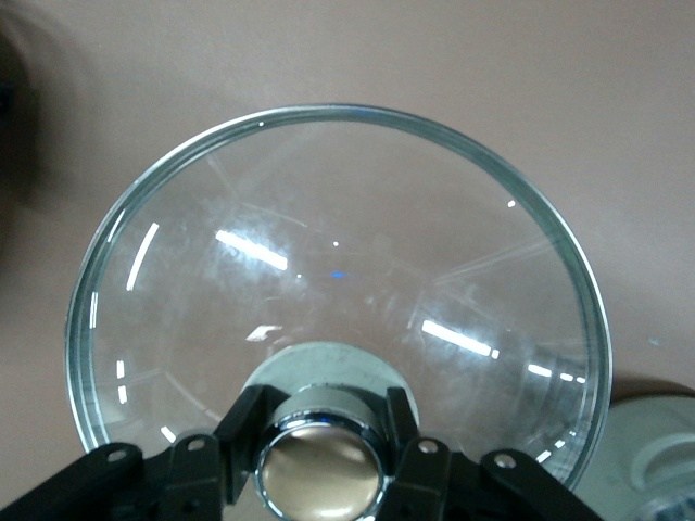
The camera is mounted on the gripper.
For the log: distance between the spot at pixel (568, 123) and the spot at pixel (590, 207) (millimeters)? ~84mm
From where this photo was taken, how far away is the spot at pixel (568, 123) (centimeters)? The depth is 39.5cm.
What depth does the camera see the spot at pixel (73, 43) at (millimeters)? Around 419mm.
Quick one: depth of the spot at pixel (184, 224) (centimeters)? 19.2cm or so.
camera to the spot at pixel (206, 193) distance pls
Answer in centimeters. Depth: 19.4cm.
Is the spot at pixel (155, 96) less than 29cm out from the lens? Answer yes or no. no
